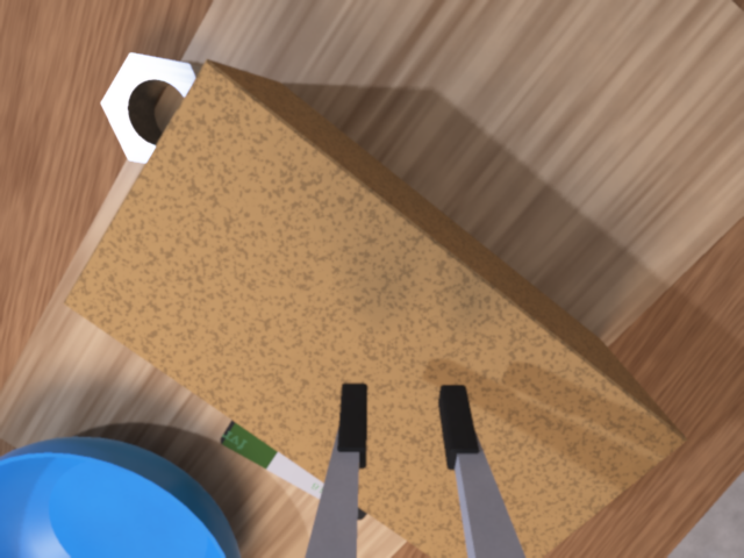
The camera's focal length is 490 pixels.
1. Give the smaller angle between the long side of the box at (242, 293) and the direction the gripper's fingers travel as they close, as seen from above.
36°
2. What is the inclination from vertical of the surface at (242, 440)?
90°
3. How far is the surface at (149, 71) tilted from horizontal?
0°
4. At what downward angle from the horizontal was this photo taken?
72°
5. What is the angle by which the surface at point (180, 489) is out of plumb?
5°
